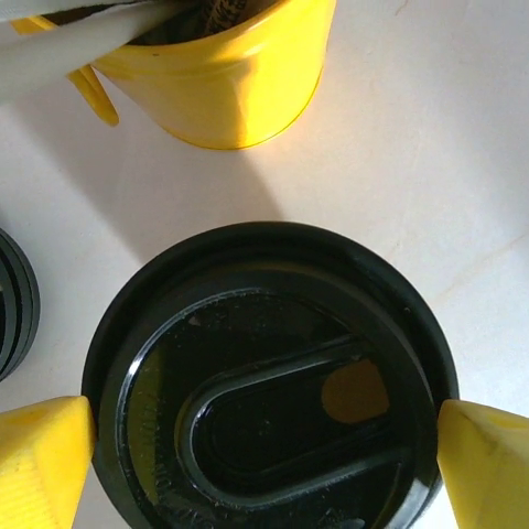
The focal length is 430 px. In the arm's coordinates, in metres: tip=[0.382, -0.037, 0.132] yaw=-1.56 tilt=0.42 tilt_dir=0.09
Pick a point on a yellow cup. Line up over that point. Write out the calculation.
Yellow cup: pixel (230, 77)
Going straight down, the gripper lands at: (266, 419)
Gap right in the image ≈ -0.010 m
Gap up in the image ≈ 0.082 m
Image right, in the arm's axes = (cos(yaw), sin(yaw)) = (cos(-1.56), sin(-1.56)) = (0.011, -1.000)
Image up, in the arm's axes = (-sin(yaw), cos(yaw)) = (1.000, 0.011)
Move = gap right * image right + gap up * image up = -0.010 * (0.011, -1.000) + 0.082 * (1.000, 0.011) = (0.082, 0.011) m
Goal = tip + move = (0.382, -0.037) + (0.082, 0.011) = (0.464, -0.026) m
Distance to move = sqrt(0.082^2 + 0.011^2) = 0.083 m
Lined up before moving (within 0.02 m)? 0.083 >= 0.02, so no
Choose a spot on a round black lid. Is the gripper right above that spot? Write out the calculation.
Round black lid: pixel (268, 380)
Going straight down, the gripper lands at: (266, 419)
Gap right in the image ≈ 0.000 m
Gap up in the image ≈ 0.010 m
Image right, in the arm's axes = (cos(yaw), sin(yaw)) = (cos(-1.56), sin(-1.56)) = (0.011, -1.000)
Image up, in the arm's axes = (-sin(yaw), cos(yaw)) = (1.000, 0.011)
Move = gap right * image right + gap up * image up = 0.000 * (0.011, -1.000) + 0.010 * (1.000, 0.011) = (0.010, 0.000) m
Goal = tip + move = (0.382, -0.037) + (0.010, 0.000) = (0.392, -0.037) m
Distance to move = sqrt(0.010^2 + 0.000^2) = 0.010 m
Lined up (within 0.02 m)? 0.010 < 0.02, so yes
